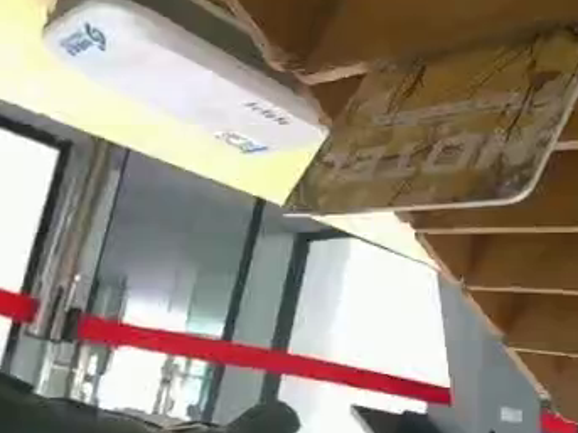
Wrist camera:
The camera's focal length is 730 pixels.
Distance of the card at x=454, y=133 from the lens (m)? 0.110 m or so.
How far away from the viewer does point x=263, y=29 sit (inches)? I'd say 6.0 in.
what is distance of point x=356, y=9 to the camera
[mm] I'd say 149 mm.
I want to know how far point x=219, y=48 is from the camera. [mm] Roughly 310 mm.
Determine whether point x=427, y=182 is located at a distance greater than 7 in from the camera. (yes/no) no
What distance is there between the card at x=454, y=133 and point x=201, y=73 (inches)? I'd say 8.7 in.
